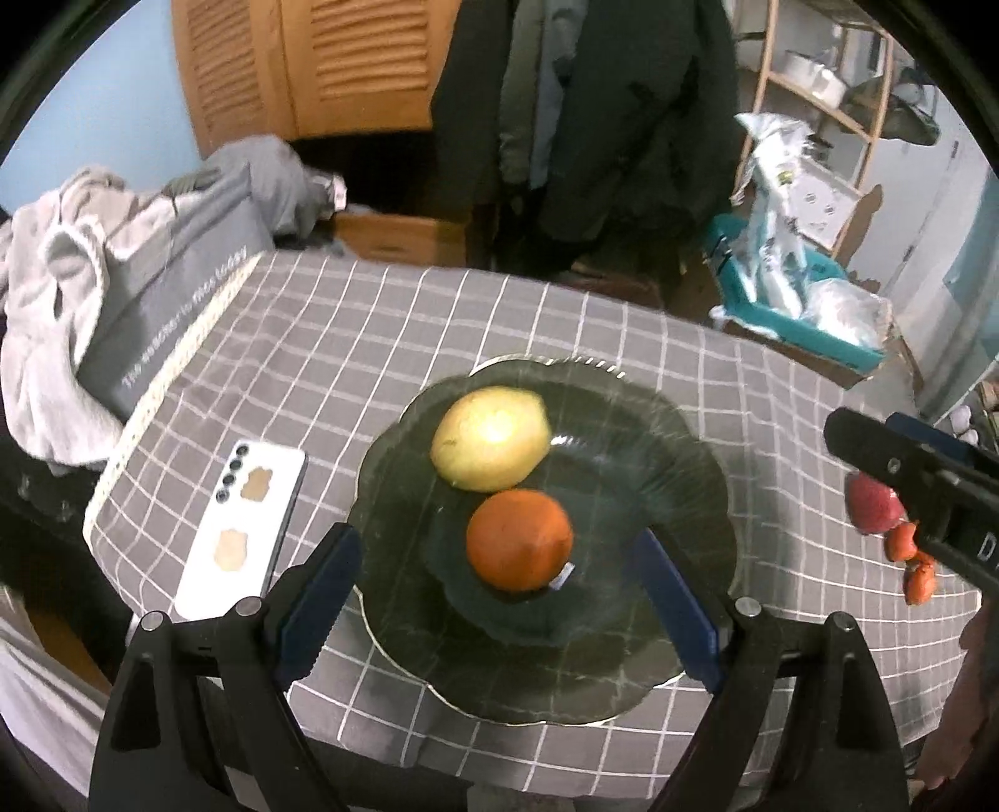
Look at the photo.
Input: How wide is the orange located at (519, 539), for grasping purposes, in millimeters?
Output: around 63 mm
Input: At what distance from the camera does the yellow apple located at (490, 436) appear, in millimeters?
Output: around 231 mm
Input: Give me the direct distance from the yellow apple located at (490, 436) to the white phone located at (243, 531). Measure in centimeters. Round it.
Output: around 20 cm
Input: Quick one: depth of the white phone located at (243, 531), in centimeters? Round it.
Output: around 23 cm
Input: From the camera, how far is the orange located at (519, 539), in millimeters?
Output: around 205 mm
